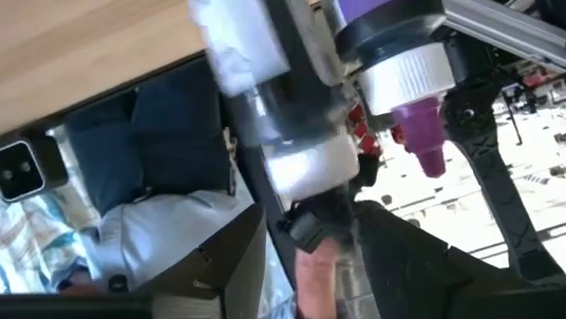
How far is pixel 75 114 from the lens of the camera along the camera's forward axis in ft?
0.96

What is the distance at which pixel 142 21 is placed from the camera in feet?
0.63

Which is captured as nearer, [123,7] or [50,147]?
[123,7]

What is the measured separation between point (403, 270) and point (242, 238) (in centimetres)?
3.7

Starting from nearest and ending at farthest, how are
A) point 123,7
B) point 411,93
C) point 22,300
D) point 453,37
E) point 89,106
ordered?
point 22,300 < point 411,93 < point 123,7 < point 89,106 < point 453,37

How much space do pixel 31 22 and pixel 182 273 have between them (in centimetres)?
16.0

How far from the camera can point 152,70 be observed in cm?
26.2

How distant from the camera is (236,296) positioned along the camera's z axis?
0.07 m

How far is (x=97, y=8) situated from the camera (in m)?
0.17

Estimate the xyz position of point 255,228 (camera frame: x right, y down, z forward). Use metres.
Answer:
(-0.007, 0.017, 0.086)

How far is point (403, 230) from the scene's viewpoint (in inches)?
3.21

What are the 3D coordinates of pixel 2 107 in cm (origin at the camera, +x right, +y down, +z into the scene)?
(-19.2, -3.6, 23.6)

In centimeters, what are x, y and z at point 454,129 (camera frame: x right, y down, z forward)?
(23.7, -4.2, 47.0)

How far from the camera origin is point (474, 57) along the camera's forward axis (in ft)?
1.50

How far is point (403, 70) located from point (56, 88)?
0.23m

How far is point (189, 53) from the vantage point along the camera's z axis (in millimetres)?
257

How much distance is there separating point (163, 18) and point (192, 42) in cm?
4.4

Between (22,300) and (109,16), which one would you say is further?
(109,16)

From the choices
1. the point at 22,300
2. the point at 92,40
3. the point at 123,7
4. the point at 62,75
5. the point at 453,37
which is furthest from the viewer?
the point at 453,37

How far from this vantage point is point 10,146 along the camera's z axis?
0.29 m

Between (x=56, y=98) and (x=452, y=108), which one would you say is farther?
(x=452, y=108)

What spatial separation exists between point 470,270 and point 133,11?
0.19 m

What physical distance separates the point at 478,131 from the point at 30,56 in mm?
486
